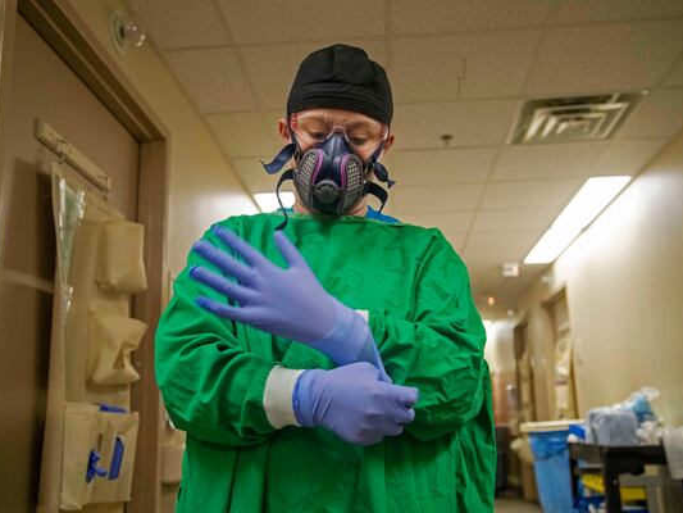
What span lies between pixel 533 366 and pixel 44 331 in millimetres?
7462

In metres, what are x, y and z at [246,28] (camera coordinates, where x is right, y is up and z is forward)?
(-0.39, 0.94, 2.76)

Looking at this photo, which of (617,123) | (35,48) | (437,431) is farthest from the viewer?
(617,123)

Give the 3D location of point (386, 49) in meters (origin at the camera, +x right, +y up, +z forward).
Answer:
(0.20, 0.91, 2.95)

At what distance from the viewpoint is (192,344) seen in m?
0.85

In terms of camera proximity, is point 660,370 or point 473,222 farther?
point 473,222

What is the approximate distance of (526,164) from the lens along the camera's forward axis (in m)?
4.32

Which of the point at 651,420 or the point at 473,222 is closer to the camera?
the point at 651,420

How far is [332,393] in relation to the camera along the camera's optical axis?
79 centimetres

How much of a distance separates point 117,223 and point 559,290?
5.53 m

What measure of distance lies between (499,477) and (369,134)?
28.1 ft

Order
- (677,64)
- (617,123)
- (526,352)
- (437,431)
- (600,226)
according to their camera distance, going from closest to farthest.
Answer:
(437,431)
(677,64)
(617,123)
(600,226)
(526,352)

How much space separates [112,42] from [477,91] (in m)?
1.74

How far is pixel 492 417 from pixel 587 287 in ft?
17.0

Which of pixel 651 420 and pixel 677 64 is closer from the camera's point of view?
pixel 677 64

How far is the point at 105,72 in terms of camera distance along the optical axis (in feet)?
7.87

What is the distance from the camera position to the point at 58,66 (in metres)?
2.22

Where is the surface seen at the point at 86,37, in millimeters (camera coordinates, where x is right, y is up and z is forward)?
(-837, 717, 2199)

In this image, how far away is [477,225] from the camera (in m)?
5.65

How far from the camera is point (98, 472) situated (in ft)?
6.62

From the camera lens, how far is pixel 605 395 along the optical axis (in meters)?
5.52

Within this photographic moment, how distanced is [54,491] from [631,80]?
3013 millimetres

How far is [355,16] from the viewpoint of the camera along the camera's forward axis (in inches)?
107
